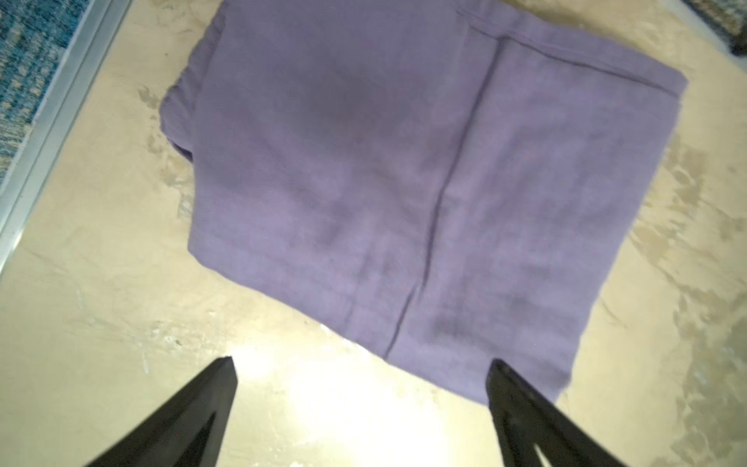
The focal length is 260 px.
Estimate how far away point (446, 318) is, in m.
0.184
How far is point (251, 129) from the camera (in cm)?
17.5
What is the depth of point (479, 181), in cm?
18.6
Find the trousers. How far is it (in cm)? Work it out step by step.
Location: (404, 182)
Edge pixels: (183, 71), (618, 251)
Size in pixels = √((618 - 183)² + (251 - 71)²) = 471 px
Real size ≈ 32.7 cm
Distance from the camera = focal length × real size / size in pixels = 260 × 32.7 / 471 = 18.1 cm
